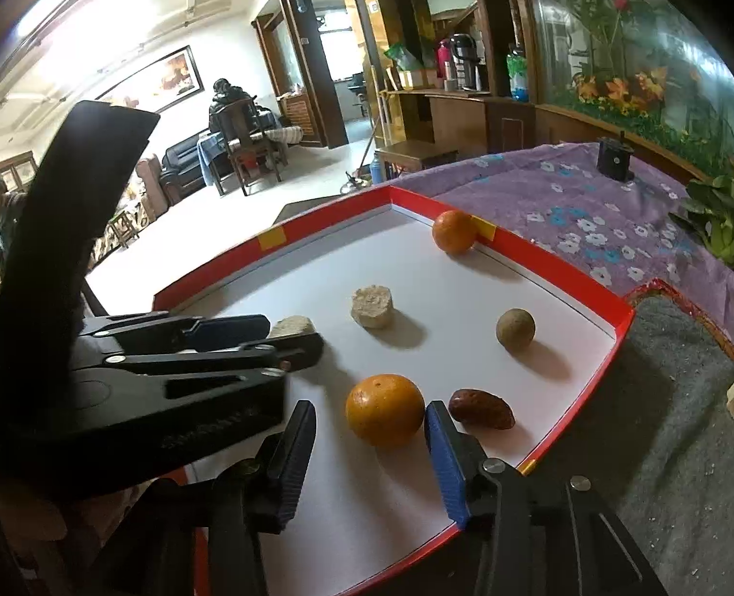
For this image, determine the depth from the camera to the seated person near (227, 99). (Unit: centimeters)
217.9
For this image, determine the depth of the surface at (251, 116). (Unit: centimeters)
246.5
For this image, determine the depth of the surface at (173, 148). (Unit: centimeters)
334.3
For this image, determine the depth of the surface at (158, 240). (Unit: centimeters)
265.6
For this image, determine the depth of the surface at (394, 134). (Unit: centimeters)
196.6
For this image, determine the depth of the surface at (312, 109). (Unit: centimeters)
323.5
